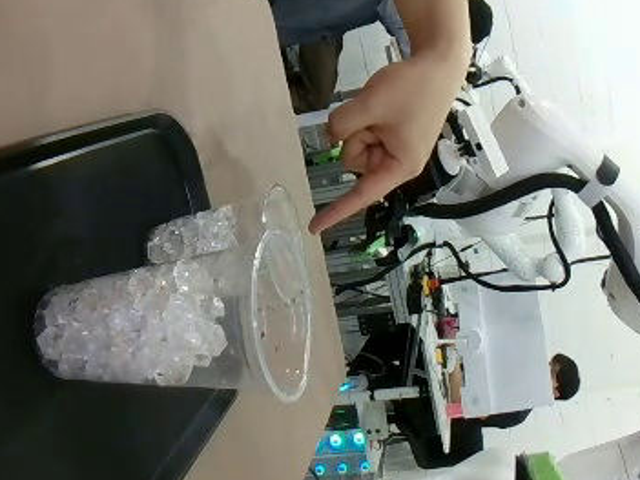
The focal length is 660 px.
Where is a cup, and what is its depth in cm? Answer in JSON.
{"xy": [219, 318], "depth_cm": 32.0}
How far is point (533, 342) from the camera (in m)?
2.52
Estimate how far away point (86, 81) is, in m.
0.43
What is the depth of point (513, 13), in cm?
358.5
